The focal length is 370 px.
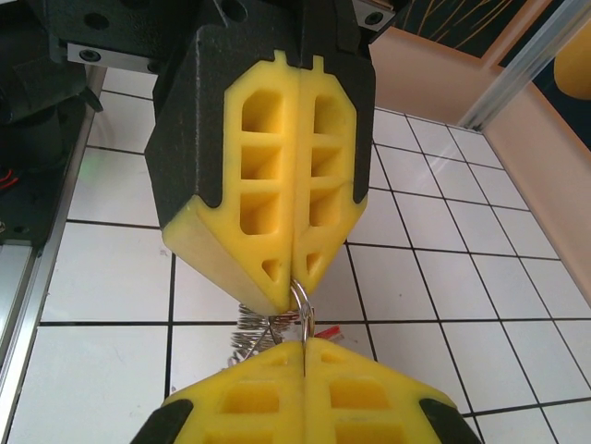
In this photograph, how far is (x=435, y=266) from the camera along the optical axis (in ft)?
1.568

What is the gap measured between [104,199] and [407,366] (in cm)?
35.4

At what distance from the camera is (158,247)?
1.168 ft

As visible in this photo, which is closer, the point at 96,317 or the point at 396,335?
the point at 96,317

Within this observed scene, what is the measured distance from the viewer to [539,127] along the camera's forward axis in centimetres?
69.4

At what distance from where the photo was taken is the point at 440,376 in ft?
1.263

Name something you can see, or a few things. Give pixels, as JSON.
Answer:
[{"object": "keyring", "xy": [303, 313]}, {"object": "keys", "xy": [251, 334]}]

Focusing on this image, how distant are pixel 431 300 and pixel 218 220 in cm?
41.6

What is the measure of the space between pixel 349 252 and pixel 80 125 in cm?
33.9

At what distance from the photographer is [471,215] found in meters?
0.575

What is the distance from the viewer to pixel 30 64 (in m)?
0.263

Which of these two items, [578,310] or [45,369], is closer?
[45,369]

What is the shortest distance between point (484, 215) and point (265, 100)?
23.32 inches

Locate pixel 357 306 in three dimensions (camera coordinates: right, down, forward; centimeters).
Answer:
(6.8, 8.8, 39.9)

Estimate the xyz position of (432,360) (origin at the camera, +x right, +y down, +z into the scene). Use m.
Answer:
(0.149, 0.145, 0.393)

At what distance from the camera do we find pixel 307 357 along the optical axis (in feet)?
0.259

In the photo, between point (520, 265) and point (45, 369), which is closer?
point (45, 369)

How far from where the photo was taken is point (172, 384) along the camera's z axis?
0.293 meters
